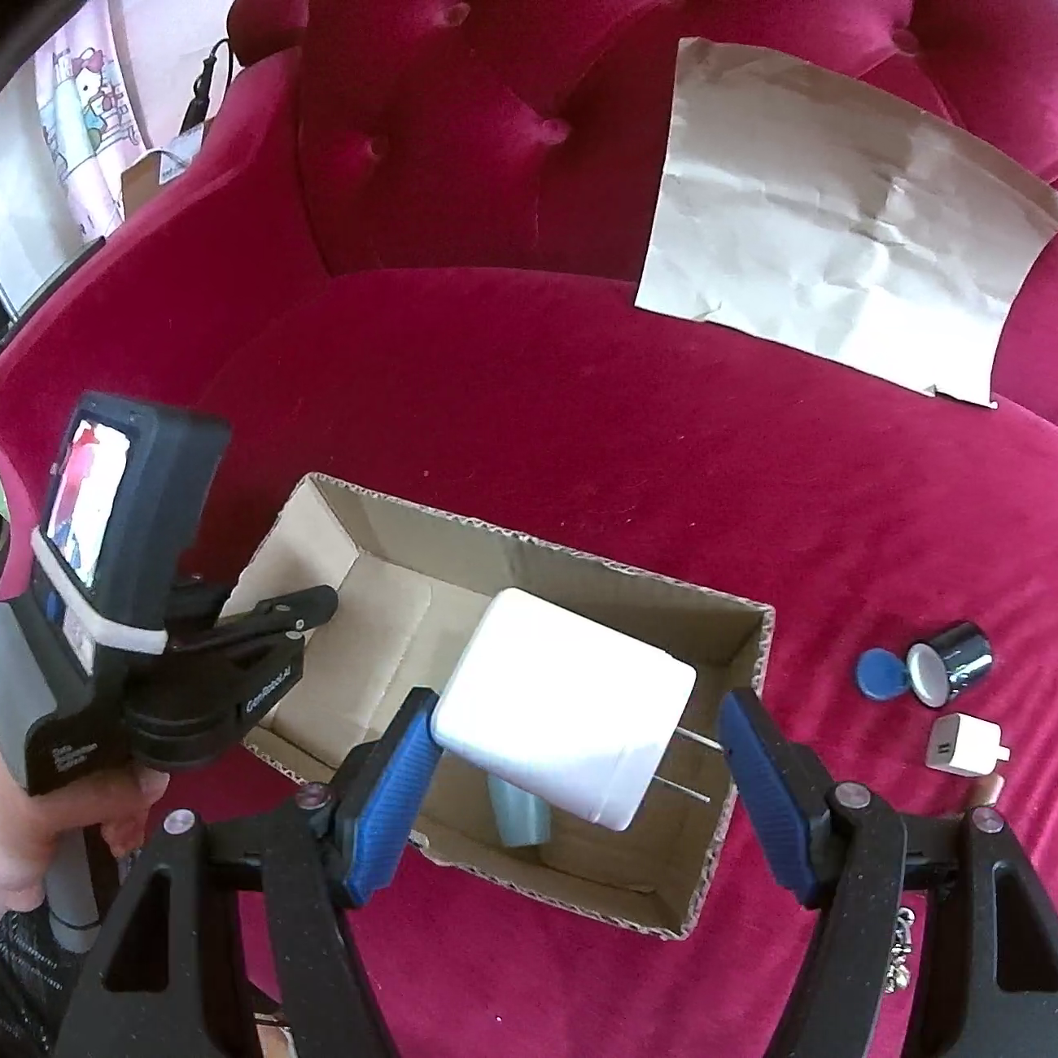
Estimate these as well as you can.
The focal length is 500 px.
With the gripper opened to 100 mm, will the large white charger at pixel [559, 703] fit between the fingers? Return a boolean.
true
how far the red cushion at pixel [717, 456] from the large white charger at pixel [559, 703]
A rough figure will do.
215 mm
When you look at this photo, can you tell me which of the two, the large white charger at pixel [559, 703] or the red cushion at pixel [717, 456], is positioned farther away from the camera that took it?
the red cushion
